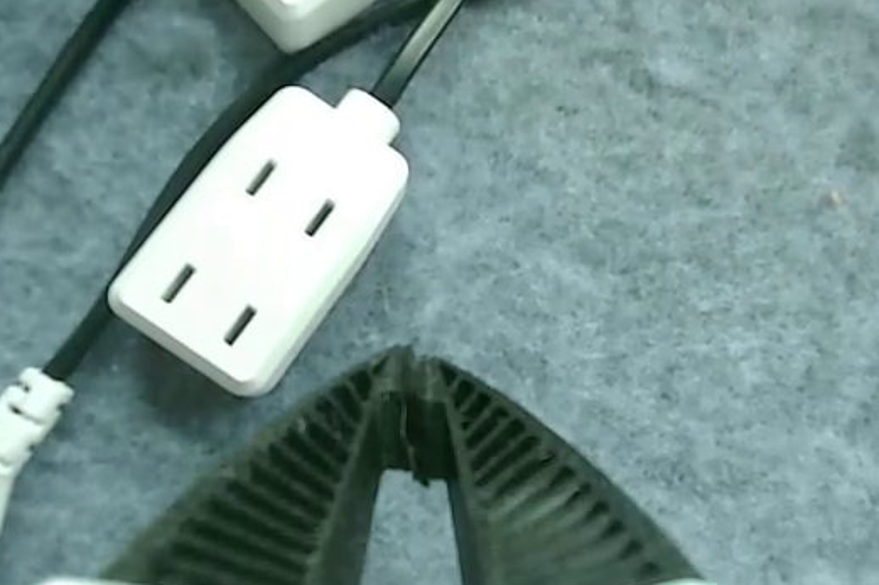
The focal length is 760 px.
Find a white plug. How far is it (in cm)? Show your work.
Position in the image: (265, 240)
Endpoints: (177, 356), (367, 94)
Size in the image = √((367 - 177)² + (356 - 94)²) = 324 px
Actual size ≈ 5.7 cm
Distance = focal length · actual size / size in the image = 760 · 5.7 / 324 = 13.4 cm
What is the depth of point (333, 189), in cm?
12.9
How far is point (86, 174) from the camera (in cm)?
14.1
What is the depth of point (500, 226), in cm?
15.3
